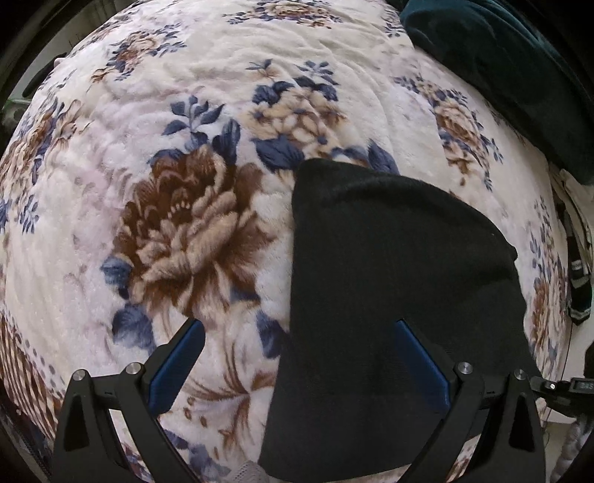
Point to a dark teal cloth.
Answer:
(520,67)

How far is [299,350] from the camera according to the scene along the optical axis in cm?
15.2

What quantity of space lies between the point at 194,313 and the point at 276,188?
11.9cm

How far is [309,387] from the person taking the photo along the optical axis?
141 mm

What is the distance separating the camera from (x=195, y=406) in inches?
5.36

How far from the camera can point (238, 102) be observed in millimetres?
195

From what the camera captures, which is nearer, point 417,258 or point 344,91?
point 417,258

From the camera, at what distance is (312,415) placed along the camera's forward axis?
13.4 centimetres

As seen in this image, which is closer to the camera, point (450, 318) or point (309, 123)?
point (450, 318)

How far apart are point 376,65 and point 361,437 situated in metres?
0.45

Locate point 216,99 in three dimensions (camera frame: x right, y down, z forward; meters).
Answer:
(-0.087, -0.161, 0.192)

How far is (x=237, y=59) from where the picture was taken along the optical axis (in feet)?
0.69

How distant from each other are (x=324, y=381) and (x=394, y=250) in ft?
0.35

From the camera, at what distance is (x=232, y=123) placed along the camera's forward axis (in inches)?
7.41

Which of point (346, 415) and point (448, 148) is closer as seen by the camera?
point (346, 415)

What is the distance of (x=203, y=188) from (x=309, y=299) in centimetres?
12.3

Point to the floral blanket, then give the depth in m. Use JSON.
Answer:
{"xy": [193, 230], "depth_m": 0.164}

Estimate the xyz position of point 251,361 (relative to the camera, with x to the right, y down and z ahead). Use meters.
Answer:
(-0.035, 0.083, 0.153)

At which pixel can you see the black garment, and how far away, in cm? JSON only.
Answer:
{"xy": [390, 279], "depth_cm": 15.5}

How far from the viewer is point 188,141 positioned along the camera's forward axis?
179 millimetres
